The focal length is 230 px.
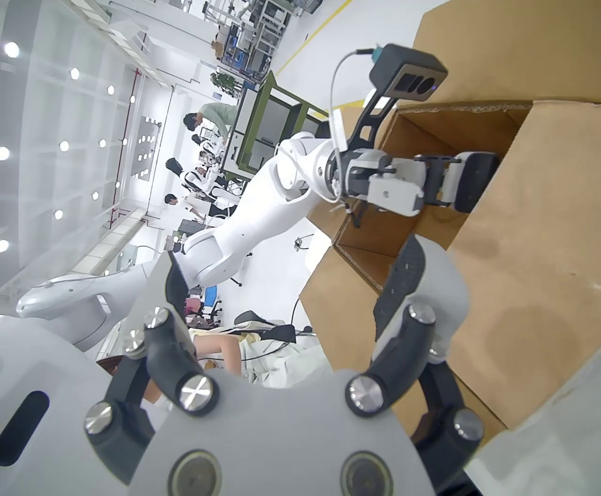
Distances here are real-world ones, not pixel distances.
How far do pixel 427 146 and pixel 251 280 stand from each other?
2.864 meters

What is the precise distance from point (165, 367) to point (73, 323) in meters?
0.447

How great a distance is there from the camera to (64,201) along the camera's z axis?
443.3 cm

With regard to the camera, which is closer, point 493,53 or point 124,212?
point 493,53

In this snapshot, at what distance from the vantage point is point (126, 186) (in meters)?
6.016

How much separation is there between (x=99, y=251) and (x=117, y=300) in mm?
6472

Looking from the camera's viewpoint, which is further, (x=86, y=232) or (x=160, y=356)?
(x=86, y=232)

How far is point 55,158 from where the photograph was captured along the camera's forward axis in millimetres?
3991

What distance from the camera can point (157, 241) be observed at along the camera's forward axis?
595.5 cm

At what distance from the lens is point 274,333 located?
112.5 cm

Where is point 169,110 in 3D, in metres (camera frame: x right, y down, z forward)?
(-3.199, -3.411, 5.795)

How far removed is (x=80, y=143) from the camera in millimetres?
4478

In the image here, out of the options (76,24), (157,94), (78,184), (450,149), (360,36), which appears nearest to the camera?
(450,149)

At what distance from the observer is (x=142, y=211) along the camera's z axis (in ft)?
20.215

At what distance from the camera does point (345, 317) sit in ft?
1.037

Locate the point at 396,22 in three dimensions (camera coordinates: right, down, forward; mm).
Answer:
(828, -1672, 1578)

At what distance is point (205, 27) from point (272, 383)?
6.932 metres

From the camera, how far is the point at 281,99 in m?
1.777

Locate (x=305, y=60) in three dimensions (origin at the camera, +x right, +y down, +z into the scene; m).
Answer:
(0.240, -2.714, 3.271)

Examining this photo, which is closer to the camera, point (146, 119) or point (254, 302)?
point (254, 302)

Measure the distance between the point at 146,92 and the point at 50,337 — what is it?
758.1 cm

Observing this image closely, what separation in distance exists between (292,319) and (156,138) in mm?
6404

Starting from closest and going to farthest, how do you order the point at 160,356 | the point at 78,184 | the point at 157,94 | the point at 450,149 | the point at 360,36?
the point at 160,356 < the point at 450,149 < the point at 360,36 < the point at 78,184 < the point at 157,94
